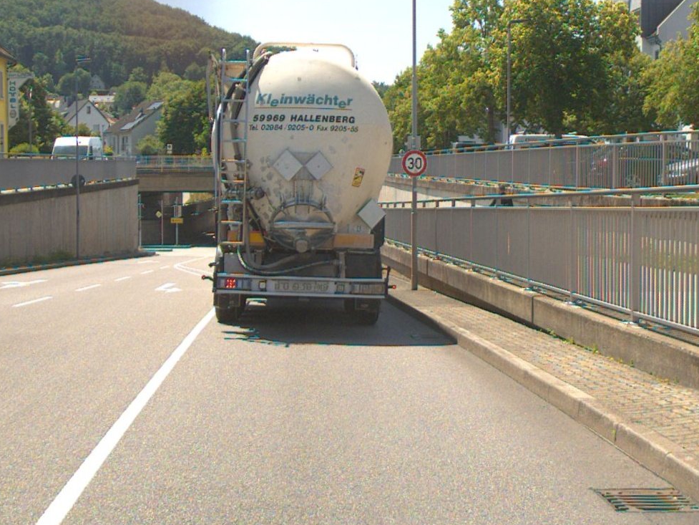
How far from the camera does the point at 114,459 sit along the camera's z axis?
737cm

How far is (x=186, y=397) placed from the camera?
9981mm

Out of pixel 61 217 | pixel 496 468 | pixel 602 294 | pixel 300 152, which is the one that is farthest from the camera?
pixel 61 217

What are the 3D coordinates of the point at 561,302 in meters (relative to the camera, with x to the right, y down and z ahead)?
(2.61, 0.47, 14.20)

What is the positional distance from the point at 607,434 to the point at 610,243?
173 inches

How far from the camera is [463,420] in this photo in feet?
29.4

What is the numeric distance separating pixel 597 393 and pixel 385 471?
9.43 feet

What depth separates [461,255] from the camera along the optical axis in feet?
74.2

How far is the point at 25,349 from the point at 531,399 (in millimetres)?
6286

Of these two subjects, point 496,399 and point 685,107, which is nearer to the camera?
point 496,399

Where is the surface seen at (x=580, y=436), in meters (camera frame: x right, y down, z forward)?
(1.68, 1.20, 8.44)

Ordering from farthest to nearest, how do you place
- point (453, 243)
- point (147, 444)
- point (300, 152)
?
point (453, 243)
point (300, 152)
point (147, 444)

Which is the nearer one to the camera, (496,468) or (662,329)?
(496,468)

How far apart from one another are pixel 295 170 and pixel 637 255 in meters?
5.29

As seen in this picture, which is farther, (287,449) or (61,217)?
(61,217)

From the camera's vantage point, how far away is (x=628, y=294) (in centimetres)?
1175

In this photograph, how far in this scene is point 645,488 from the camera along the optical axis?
6.76m

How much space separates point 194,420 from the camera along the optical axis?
8.85 meters

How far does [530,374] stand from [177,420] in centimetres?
370

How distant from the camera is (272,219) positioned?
50.6ft

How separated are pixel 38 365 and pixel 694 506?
298 inches

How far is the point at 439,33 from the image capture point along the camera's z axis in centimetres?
5564

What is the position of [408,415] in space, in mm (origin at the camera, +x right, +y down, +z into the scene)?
(469, 1156, 9192)
